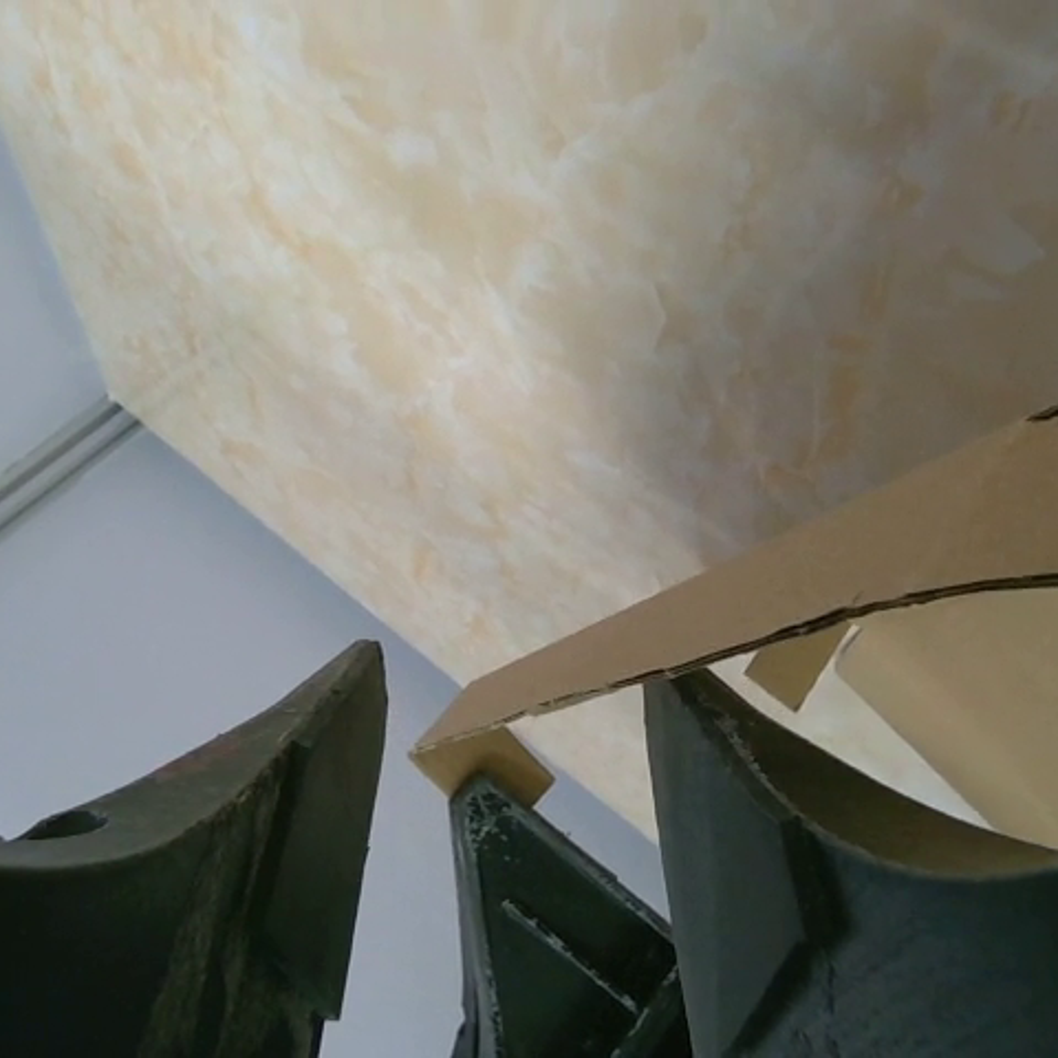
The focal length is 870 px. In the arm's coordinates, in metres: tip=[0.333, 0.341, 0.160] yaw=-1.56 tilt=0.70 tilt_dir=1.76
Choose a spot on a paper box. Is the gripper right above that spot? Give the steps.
Paper box: pixel (995, 616)
Going straight down, the gripper lands at: (890, 250)
Offset right in the picture ~ 0.076 m
Offset up in the picture ~ -0.105 m
Picture right, in the arm's axes = (cos(yaw), sin(yaw)) = (cos(-1.56), sin(-1.56)) = (0.011, -1.000)
Picture up, in the arm's axes = (-sin(yaw), cos(yaw)) = (1.000, 0.011)
Move = offset right * picture right + offset up * picture up = 0.076 * (0.011, -1.000) + (-0.105) * (1.000, 0.011) = (-0.104, -0.077) m
New position = tip + move = (0.333, 0.341) + (-0.104, -0.077) = (0.229, 0.264) m
Distance to move = sqrt((-0.104)**2 + (-0.077)**2) = 0.129 m
Lined up (within 0.02 m)? 0.129 >= 0.02, so no
